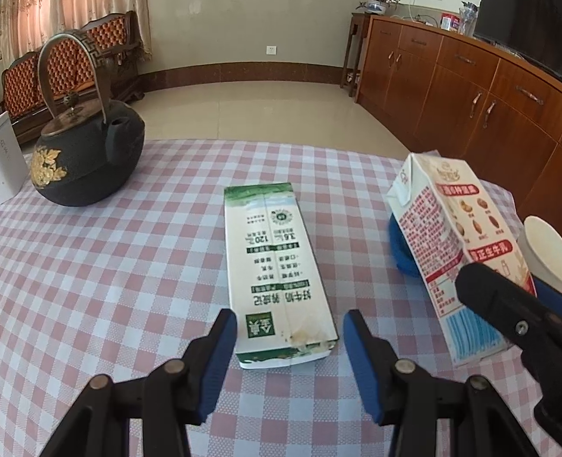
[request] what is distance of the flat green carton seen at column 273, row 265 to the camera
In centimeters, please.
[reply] 15.1 centimeters.
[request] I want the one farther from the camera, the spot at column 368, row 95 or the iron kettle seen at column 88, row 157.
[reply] The spot at column 368, row 95.
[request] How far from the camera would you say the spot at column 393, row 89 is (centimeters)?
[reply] 137.0 centimeters.
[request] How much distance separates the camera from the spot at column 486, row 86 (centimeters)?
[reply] 71.3 centimeters.
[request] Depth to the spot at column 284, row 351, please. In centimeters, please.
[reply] 11.9 centimeters.
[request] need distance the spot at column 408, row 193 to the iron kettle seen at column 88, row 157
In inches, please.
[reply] 10.0 inches.
